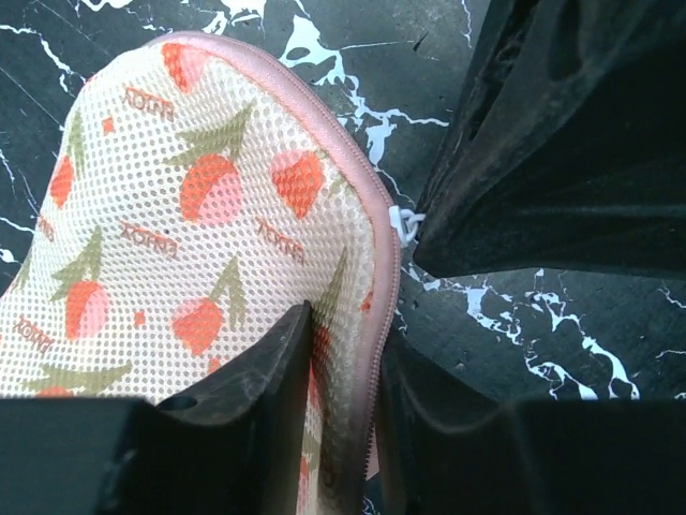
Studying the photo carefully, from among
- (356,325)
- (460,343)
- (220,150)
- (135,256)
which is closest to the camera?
(356,325)

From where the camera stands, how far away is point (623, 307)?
0.678 feet

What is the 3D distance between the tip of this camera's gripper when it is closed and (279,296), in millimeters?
20

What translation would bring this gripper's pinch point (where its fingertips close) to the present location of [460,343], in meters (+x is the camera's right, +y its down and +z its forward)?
(0.056, 0.020, 0.065)

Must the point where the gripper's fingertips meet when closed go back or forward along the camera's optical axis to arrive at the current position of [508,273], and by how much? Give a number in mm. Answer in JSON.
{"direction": "forward", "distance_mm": 58}

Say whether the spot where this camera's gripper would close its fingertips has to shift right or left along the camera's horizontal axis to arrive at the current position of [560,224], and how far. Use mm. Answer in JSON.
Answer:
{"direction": "right", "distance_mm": 43}

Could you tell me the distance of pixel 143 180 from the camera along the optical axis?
15.7cm

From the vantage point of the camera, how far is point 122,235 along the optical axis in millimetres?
165

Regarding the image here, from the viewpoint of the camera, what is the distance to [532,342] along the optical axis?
0.212m

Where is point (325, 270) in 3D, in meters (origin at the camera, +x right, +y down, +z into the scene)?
(-0.005, 0.004, 0.129)

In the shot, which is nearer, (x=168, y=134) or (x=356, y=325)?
(x=356, y=325)

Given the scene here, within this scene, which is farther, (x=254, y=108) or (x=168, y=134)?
(x=168, y=134)

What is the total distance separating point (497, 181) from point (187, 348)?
0.131m

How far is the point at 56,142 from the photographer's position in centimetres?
21.0

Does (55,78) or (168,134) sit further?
(55,78)

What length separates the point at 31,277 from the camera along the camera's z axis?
18.3 centimetres

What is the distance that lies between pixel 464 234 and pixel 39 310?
17.0cm

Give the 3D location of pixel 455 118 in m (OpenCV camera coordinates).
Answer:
(0.023, -0.029, 0.096)

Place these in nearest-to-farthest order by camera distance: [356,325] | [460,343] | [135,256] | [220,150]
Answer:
[356,325] < [220,150] < [135,256] < [460,343]

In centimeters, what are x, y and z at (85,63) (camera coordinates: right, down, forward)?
(-11.4, -8.5, 20.3)

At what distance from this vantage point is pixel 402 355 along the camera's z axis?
0.100 m

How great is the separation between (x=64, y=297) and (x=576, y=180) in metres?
0.181

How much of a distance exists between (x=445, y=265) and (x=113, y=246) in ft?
0.402

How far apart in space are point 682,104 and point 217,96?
113 mm

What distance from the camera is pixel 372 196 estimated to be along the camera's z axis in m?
0.113

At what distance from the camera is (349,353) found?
0.370 ft

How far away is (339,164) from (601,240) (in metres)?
0.061
